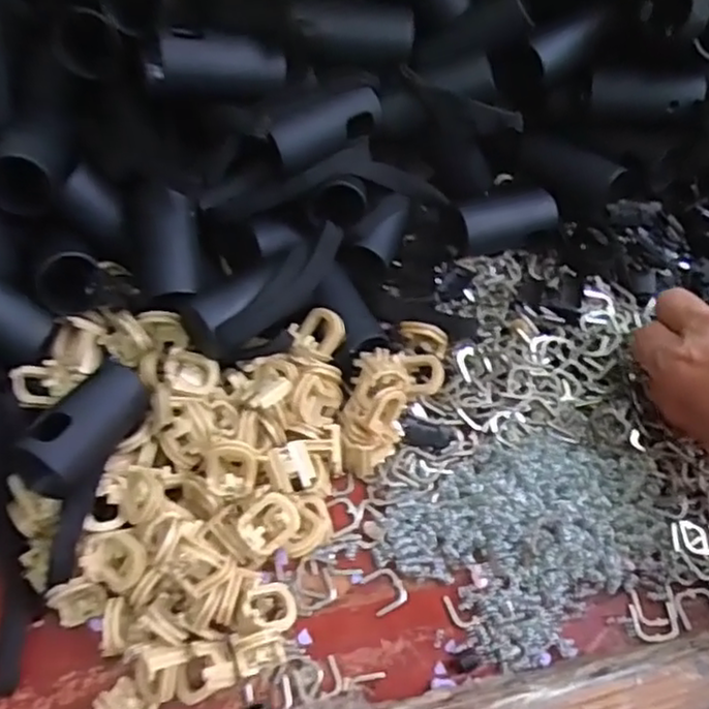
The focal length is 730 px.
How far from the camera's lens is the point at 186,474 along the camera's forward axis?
13.38 inches

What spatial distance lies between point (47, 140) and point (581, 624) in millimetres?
335

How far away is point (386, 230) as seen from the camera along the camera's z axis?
397 mm

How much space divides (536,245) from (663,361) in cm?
12.1

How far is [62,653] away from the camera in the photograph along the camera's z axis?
1.076 feet

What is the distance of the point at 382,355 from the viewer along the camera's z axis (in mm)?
361

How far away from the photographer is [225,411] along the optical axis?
0.345 m

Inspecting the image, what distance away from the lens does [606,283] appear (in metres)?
0.405

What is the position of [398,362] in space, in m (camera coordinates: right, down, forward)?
(0.023, 0.004, 0.376)

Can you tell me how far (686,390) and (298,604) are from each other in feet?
0.653

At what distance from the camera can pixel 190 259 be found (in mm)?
361

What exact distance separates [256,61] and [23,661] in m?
0.294

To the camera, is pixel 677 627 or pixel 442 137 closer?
pixel 677 627

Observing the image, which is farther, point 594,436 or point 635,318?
point 635,318

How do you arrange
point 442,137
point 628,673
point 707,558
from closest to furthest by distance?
point 628,673 → point 707,558 → point 442,137

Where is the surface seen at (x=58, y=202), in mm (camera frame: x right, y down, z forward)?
(-141, -73, 348)

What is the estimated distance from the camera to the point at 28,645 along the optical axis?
0.326 metres

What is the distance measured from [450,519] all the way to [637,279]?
17.6cm

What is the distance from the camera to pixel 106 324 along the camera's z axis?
372mm

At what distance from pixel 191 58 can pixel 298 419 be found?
6.80 inches

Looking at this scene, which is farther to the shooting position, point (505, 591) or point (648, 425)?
point (648, 425)

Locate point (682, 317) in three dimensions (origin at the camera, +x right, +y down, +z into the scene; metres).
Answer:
(0.153, -0.017, 0.342)

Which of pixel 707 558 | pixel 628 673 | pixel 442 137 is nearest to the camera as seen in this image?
pixel 628 673
